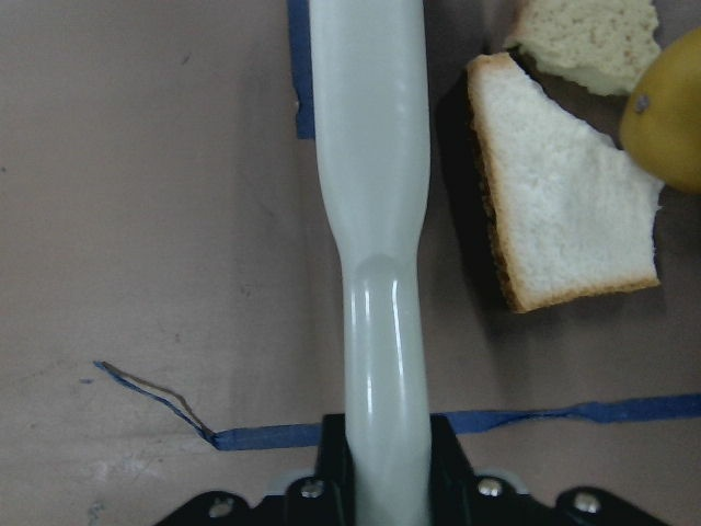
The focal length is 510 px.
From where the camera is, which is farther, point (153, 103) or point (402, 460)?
point (153, 103)

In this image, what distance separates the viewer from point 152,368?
0.789 ft

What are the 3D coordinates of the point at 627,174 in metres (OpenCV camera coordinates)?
(0.110, -0.036, 0.205)

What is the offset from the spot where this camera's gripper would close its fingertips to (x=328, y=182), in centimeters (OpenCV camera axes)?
(-2.1, -8.4, 0.5)

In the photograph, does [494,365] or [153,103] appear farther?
[153,103]

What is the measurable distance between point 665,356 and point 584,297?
0.041 m

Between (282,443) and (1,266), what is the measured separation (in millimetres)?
164

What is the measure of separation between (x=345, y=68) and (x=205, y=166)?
0.105 meters

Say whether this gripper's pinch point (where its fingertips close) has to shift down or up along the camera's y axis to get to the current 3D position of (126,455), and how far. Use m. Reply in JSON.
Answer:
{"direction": "down", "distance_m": 0.033}

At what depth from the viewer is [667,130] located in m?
0.180

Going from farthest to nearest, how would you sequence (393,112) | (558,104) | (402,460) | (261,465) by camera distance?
(261,465) → (558,104) → (393,112) → (402,460)

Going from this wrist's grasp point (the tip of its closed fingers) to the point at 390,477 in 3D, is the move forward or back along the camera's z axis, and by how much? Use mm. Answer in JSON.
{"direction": "back", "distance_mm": 19}

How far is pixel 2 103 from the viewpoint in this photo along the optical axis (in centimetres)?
25.5

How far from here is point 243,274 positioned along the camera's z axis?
23.8cm

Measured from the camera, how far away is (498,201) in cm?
21.0

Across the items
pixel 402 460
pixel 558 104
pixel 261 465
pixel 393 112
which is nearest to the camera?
pixel 402 460

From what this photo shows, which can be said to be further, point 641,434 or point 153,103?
point 153,103

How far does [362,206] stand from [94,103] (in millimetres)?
170

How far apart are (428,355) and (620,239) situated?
3.63 inches

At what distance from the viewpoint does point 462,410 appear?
0.736 ft

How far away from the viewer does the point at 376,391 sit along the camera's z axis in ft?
0.475

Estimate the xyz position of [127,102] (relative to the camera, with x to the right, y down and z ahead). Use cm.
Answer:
(-11.0, -7.9, 24.7)

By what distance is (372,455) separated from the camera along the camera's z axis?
0.469 ft

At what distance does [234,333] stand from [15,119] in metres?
0.156

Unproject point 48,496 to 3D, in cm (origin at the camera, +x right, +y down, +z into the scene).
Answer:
(-14.7, 11.2, 24.3)

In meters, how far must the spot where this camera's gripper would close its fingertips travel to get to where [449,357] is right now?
0.074

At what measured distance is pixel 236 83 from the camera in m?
0.242
